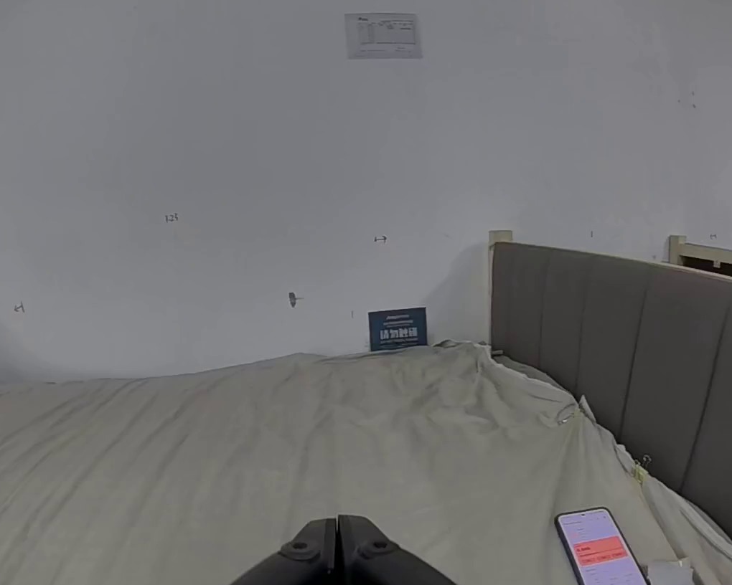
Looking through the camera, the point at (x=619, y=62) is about 1188 millimetres away.
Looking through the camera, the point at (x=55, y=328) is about 1097 millimetres away.
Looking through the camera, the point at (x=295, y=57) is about 1084 millimetres away.
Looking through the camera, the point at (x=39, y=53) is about 942 millimetres away.
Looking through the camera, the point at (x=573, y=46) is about 1164 millimetres away.
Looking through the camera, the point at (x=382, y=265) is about 1210 millimetres away.
